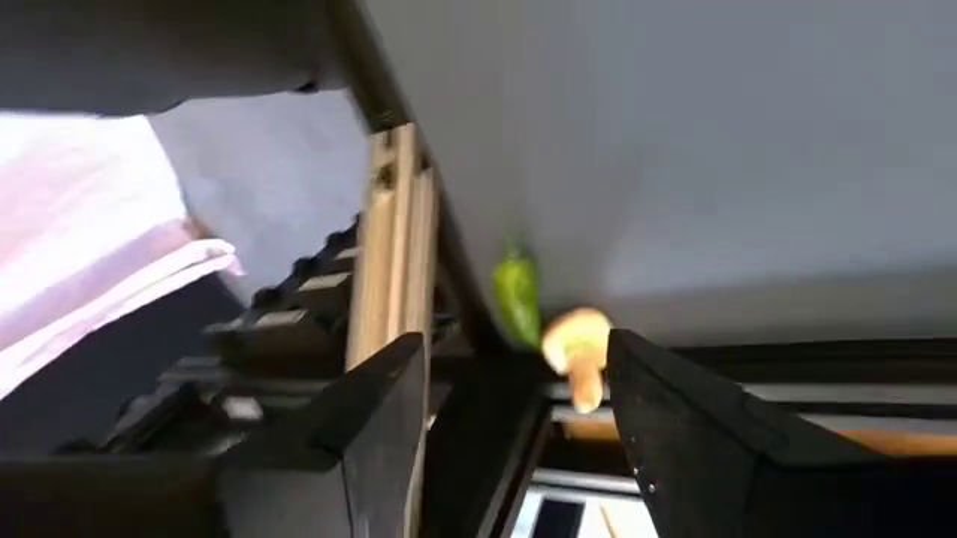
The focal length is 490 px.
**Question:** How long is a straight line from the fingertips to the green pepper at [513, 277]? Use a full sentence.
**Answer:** The gap between the jaw tips and the green pepper at [513, 277] is about 9.4 cm.

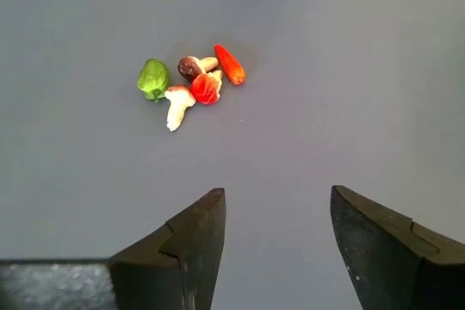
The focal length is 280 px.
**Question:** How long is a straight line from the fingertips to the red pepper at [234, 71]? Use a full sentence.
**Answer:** The gap between the jaw tips and the red pepper at [234, 71] is about 16.8 cm.

